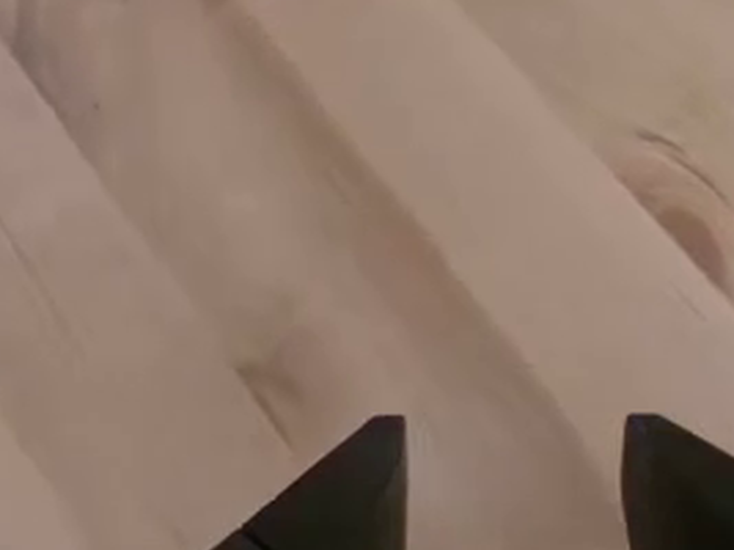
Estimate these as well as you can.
From the lens, the spot at pixel (540,433) is about 186mm away.
From the lens, the spot at pixel (465,136) is about 208mm away.
From the lens, the spot at pixel (636,81) is about 205mm away.
From the lens, the spot at pixel (672,515) is about 87mm away.
